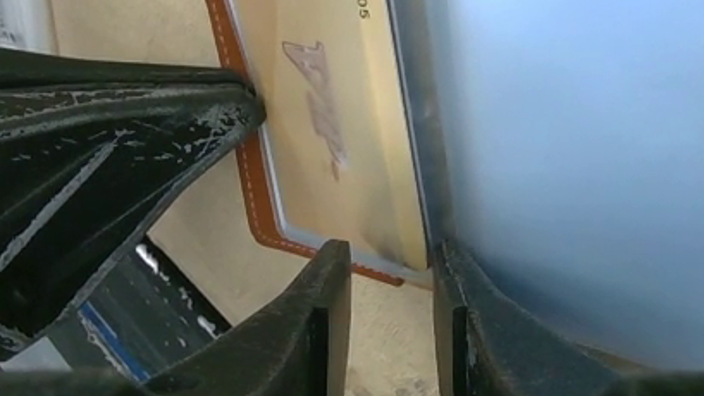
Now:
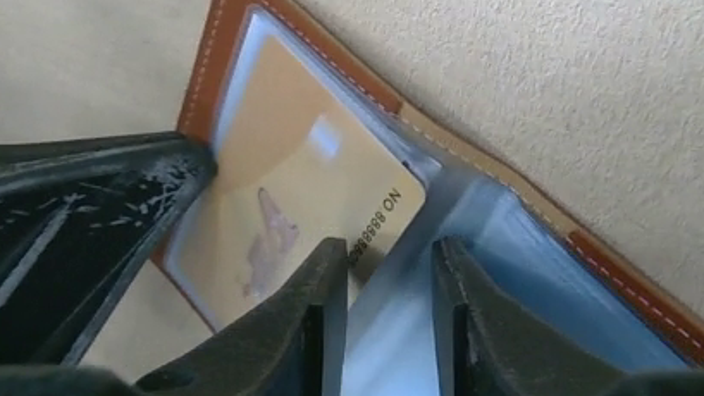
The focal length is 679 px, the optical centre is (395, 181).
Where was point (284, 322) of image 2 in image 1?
on the gripper
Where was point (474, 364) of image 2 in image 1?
on the gripper
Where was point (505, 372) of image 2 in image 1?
on the gripper
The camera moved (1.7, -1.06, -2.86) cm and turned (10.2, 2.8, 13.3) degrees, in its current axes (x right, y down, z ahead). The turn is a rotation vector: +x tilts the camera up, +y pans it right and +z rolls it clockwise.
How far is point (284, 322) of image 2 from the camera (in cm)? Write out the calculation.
In image 1: it moves with the camera, so can't triangulate
Depth ≈ 9.5 cm
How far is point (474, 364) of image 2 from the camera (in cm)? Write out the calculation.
In image 1: it moves with the camera, so can't triangulate
Depth ≈ 8.5 cm
